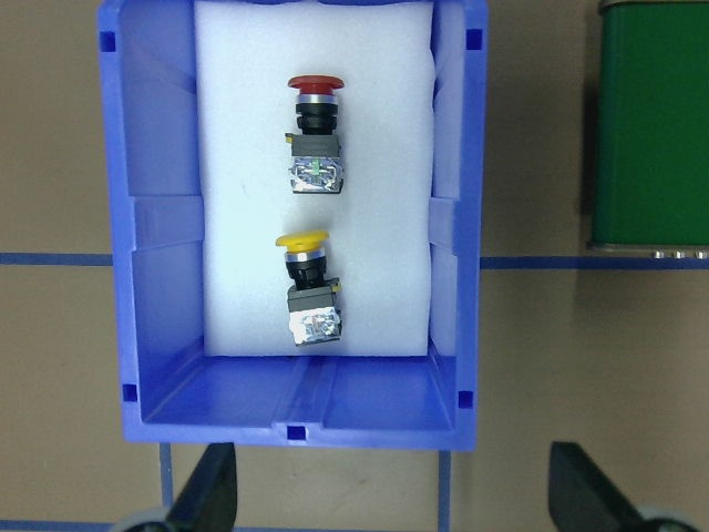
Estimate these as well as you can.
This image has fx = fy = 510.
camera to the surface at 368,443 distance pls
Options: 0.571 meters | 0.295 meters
0.295 meters
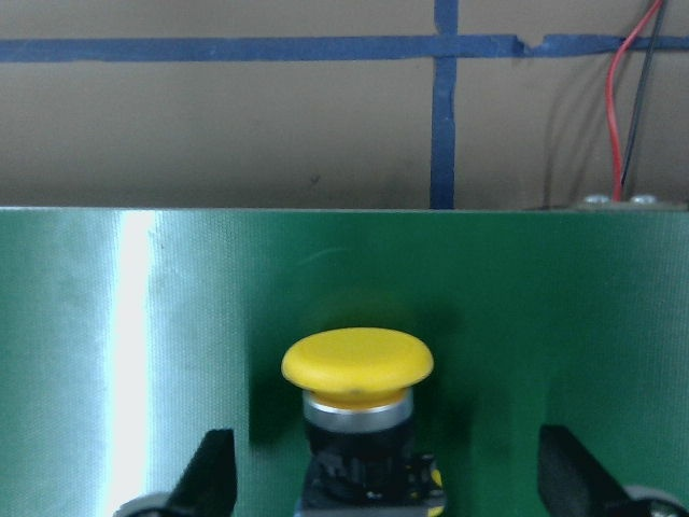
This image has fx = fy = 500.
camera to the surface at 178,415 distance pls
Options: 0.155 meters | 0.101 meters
0.155 meters
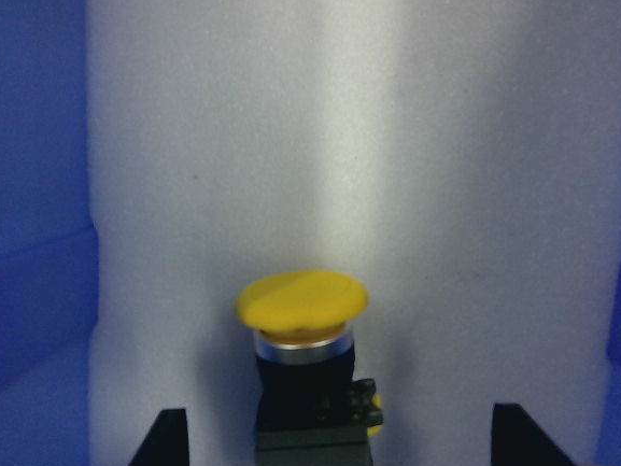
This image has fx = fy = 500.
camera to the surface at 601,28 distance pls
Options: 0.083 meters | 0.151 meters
0.151 meters
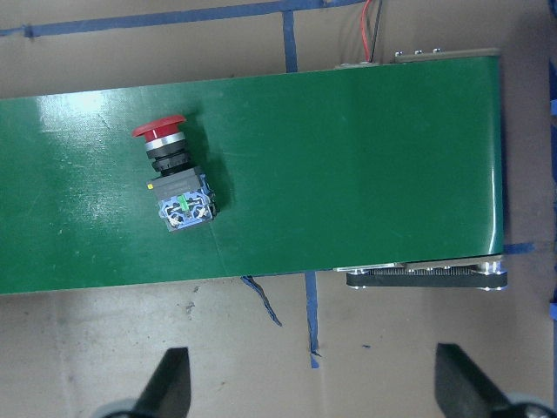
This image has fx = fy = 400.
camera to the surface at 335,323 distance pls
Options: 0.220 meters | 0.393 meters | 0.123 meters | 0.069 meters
0.393 meters
